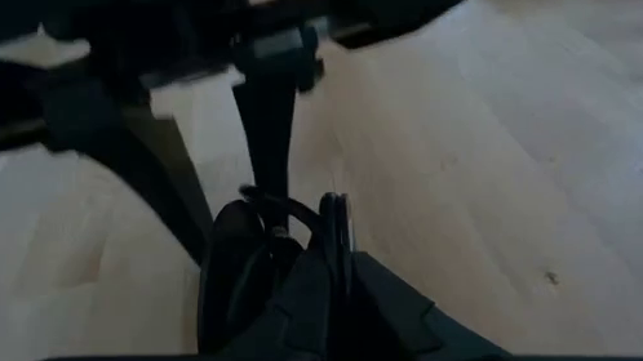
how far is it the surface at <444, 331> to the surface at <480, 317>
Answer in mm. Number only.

100

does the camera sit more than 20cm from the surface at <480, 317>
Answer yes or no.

No

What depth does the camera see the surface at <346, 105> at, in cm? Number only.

26.1

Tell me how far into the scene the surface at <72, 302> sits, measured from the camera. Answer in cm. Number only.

18.0

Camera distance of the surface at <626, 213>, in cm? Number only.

17.8

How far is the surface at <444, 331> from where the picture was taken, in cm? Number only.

6.4

